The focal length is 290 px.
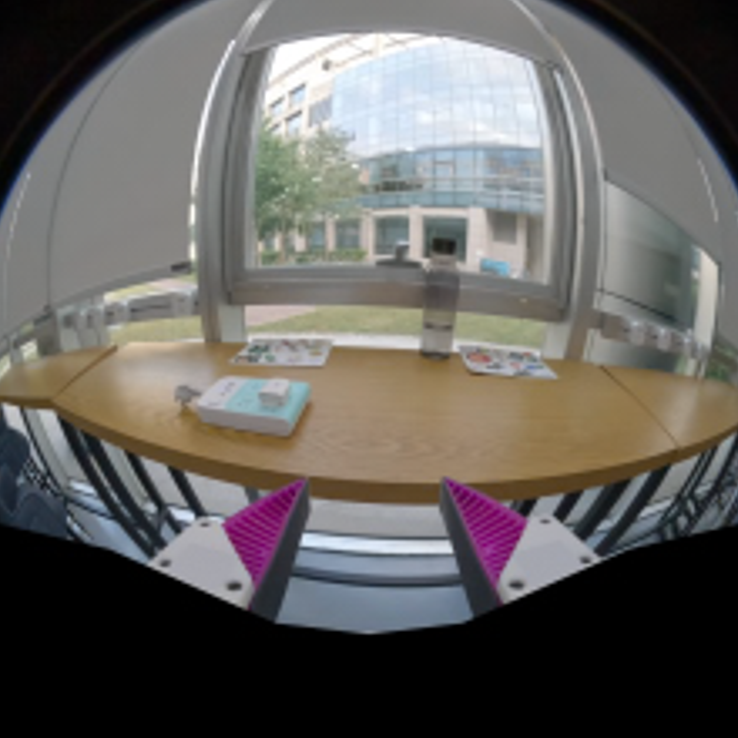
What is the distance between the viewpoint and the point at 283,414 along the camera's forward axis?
14.24 inches

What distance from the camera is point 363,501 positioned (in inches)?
12.15

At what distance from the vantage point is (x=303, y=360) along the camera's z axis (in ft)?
1.94

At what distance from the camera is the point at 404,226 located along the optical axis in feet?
2.19

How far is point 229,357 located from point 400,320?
0.45 meters

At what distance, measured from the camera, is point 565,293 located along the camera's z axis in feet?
2.02

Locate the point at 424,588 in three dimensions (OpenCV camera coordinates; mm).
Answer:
(202, 806, 834)

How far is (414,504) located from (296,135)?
855 mm

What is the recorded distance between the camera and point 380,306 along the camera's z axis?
2.318 feet

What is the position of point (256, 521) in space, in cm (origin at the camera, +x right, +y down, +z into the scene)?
(-4.6, 6.3, 10.2)

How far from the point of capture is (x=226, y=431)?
0.37m

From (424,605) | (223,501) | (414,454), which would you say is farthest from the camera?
(223,501)

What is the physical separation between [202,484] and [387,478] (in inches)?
49.05

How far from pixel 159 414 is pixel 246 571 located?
440 millimetres

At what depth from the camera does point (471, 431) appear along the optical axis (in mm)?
381

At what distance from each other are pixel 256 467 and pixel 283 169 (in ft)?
2.35

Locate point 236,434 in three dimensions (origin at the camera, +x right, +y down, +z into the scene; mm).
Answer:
(-179, 88, 361)

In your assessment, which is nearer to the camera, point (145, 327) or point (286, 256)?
point (286, 256)

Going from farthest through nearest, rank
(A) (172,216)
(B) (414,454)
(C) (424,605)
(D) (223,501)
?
(D) (223,501)
(C) (424,605)
(A) (172,216)
(B) (414,454)

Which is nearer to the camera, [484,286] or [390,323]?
[484,286]

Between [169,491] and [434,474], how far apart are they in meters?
1.59

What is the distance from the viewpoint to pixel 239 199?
2.012 ft

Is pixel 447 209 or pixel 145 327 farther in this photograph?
pixel 145 327
